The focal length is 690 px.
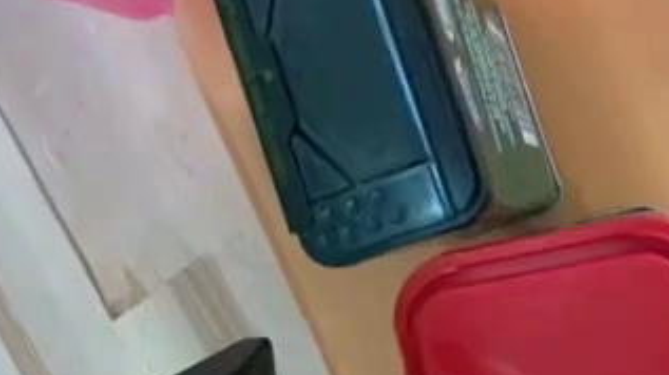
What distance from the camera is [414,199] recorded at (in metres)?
0.099

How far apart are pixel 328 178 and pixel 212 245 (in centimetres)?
11.7

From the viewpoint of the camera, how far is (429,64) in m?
0.100

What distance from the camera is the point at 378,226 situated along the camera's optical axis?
0.102 meters

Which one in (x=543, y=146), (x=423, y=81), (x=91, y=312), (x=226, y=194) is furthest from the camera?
(x=91, y=312)

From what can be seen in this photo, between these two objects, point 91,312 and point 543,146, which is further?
point 91,312

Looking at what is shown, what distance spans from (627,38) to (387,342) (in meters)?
0.103

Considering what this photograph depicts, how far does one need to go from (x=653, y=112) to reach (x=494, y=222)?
0.078 meters

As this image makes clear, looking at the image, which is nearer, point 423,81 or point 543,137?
point 423,81

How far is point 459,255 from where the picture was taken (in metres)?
0.098

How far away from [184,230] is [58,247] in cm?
4.9

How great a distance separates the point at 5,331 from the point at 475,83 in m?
0.205

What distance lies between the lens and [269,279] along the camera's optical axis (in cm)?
20.7

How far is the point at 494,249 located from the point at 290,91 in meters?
0.039

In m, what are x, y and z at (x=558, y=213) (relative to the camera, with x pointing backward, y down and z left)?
(-0.170, 0.006, -0.057)

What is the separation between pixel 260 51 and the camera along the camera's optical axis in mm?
111

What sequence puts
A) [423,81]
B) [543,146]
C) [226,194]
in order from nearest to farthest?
[423,81], [543,146], [226,194]

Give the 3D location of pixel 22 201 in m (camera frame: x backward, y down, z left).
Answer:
(-0.248, 0.005, 0.102)

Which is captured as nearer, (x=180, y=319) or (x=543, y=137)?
(x=543, y=137)

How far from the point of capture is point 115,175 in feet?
0.759

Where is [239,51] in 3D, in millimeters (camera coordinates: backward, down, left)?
(-113, -21, 14)

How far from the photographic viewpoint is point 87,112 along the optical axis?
23.6 centimetres

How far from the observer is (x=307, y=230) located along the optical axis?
0.108 m
